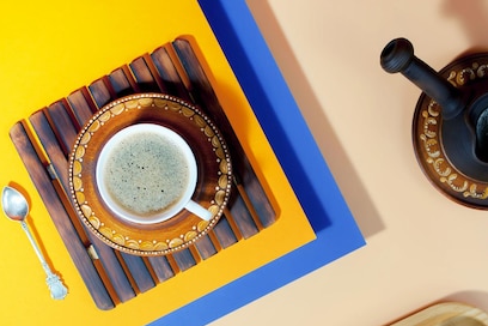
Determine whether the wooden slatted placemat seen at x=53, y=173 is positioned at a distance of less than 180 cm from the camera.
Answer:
Yes
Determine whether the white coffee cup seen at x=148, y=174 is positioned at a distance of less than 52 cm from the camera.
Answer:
No
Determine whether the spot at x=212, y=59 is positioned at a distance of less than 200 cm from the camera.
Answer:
Yes
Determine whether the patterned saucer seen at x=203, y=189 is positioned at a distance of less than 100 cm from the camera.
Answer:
Yes
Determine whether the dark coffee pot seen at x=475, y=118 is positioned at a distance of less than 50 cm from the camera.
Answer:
No
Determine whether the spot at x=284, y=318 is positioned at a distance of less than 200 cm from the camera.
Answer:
Yes
